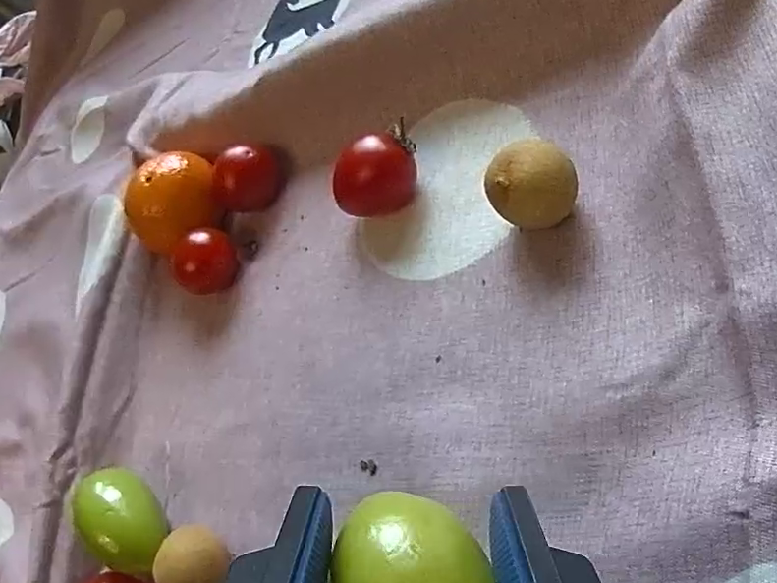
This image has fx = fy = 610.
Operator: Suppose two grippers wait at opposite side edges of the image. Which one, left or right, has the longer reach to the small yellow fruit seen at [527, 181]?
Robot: Left
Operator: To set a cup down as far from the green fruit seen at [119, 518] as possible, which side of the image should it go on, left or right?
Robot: Right
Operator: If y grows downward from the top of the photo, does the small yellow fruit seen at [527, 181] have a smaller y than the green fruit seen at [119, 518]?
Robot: Yes
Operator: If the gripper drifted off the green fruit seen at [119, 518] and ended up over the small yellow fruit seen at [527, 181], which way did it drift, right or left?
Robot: Right
